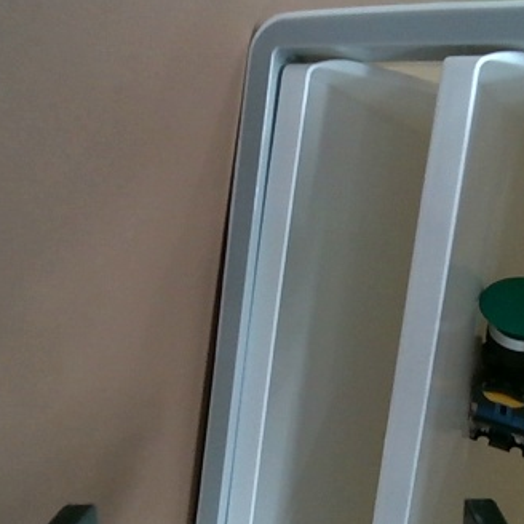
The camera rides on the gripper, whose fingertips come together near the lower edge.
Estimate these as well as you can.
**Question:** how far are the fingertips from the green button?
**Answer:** 13.7 cm

